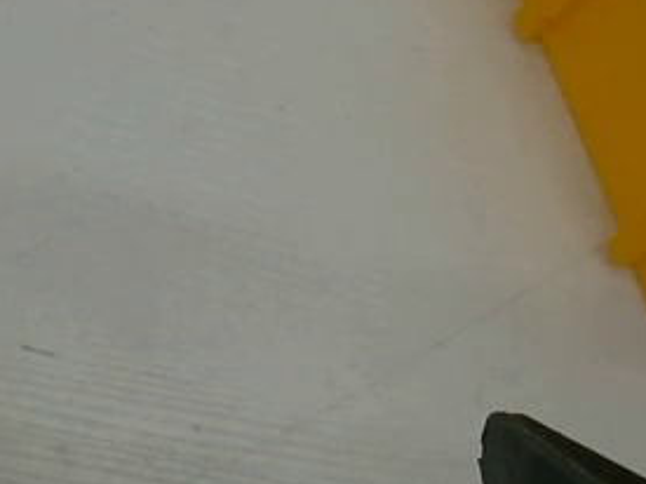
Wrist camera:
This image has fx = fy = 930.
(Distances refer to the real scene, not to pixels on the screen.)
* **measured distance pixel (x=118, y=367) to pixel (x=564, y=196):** 16.1 cm
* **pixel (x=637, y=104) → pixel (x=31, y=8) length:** 19.2 cm
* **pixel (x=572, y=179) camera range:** 32.7 cm
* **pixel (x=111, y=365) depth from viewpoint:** 26.2 cm
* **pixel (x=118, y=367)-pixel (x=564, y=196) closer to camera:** Pixel (x=118, y=367)
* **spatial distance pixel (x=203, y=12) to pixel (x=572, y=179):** 13.7 cm
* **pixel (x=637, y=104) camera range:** 30.0 cm
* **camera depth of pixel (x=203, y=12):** 30.8 cm
